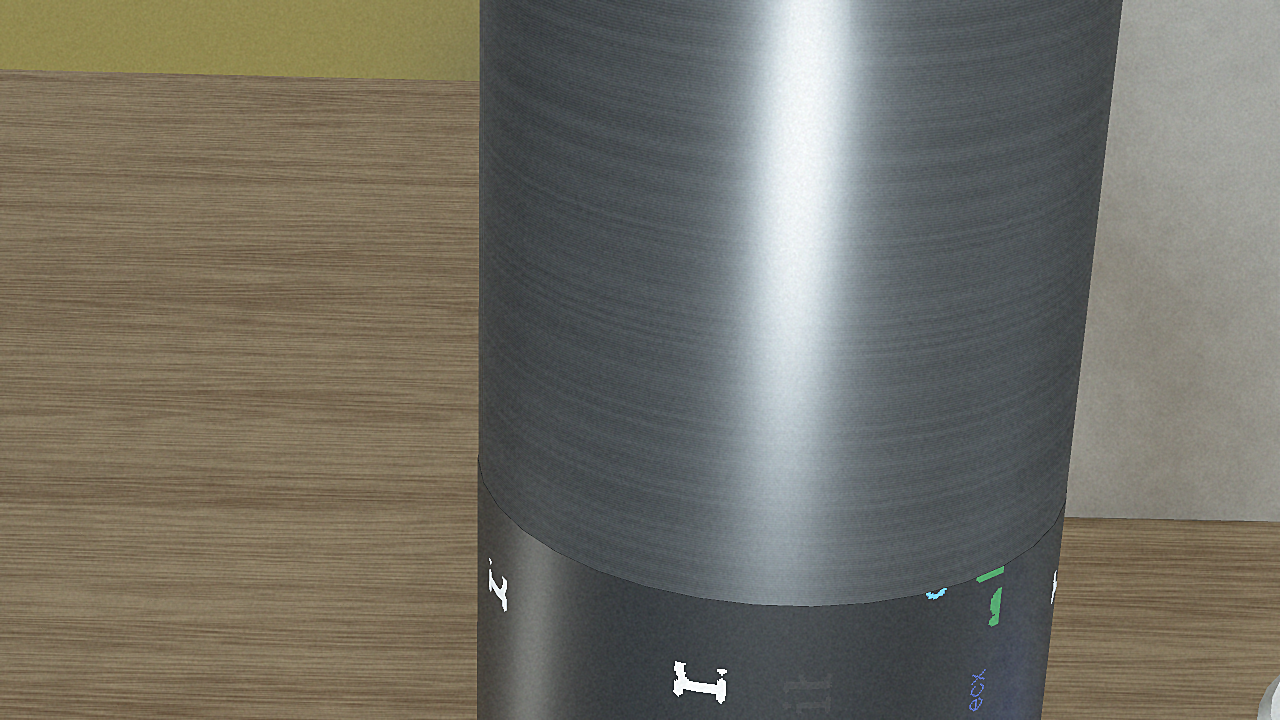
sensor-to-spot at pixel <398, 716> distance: 310.3 centimeters
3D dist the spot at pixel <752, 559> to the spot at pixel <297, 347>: 376.7 centimeters
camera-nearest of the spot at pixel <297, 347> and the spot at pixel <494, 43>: the spot at pixel <494, 43>
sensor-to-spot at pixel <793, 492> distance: 33.2 centimeters
